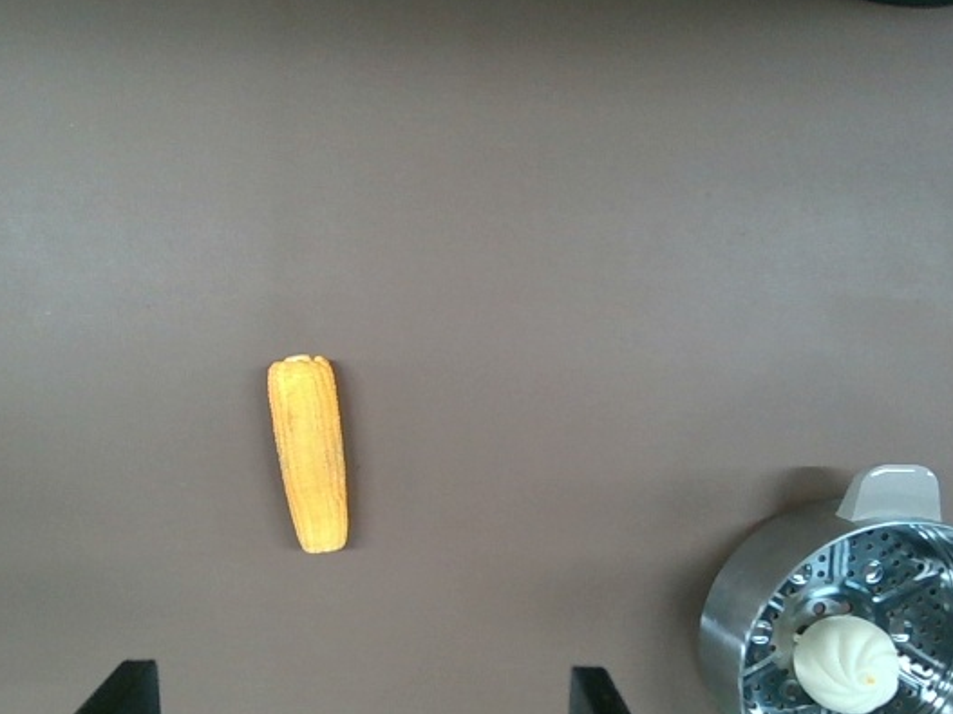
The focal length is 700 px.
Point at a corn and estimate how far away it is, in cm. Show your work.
Position in the image: (301, 380)
Opposite edges: (297, 357), (324, 553)
Apparent size = sqrt((324 - 297)**2 + (553 - 357)**2) = 198 px
True size ~ 15.5 cm
Distance from the camera = focal length * true size / apparent size = 700 * 15.5 / 198 = 54.8 cm
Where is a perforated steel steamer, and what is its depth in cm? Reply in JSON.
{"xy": [876, 559], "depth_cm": 59.0}
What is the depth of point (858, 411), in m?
0.575
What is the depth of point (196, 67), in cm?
53.4
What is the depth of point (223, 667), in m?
0.599
